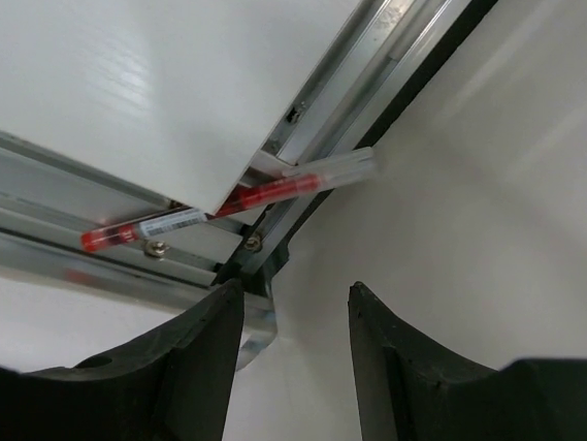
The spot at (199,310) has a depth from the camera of 4.1 inches.
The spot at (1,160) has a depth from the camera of 6.2 inches.
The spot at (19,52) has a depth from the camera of 4.9 inches.
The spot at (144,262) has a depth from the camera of 8.2 inches.
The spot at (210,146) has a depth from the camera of 6.1 inches.
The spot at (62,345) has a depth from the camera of 7.9 inches.
